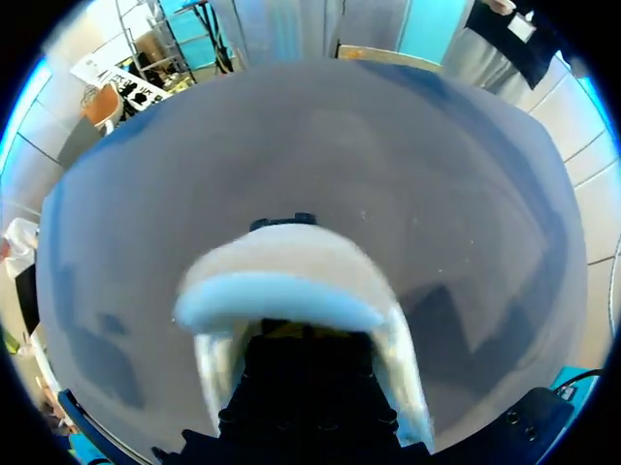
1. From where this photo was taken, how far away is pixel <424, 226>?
Its depth is about 155 millimeters.
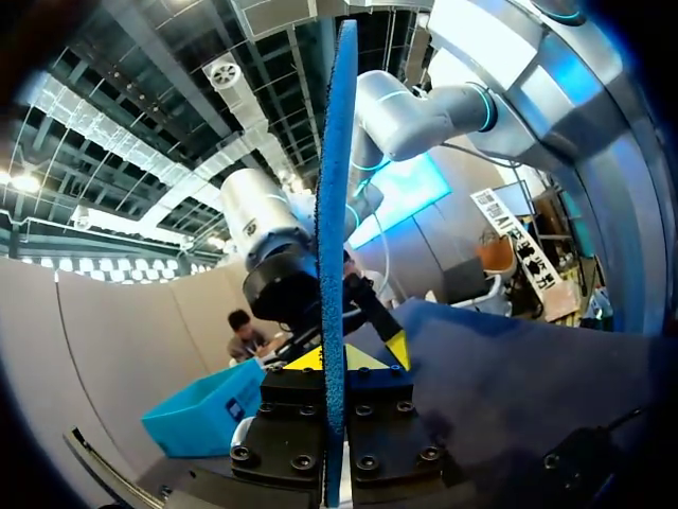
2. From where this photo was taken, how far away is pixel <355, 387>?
Its depth is about 71 millimeters.
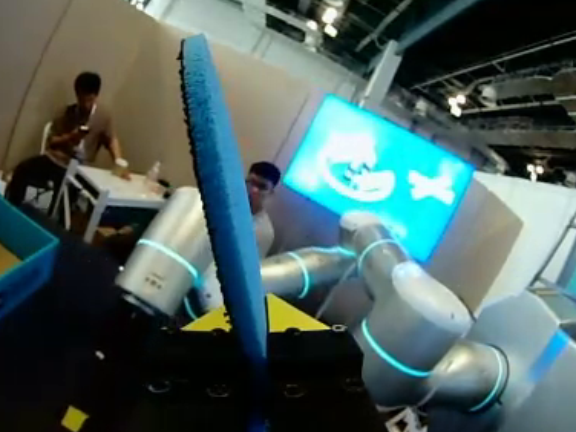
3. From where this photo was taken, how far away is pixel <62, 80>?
Its depth is about 1881 millimeters.
